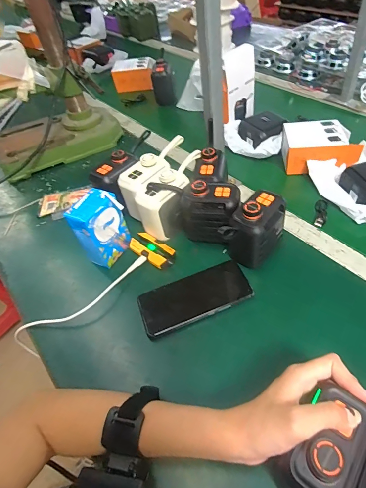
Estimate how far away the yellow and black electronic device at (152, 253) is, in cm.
48.6
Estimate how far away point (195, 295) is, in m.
0.422
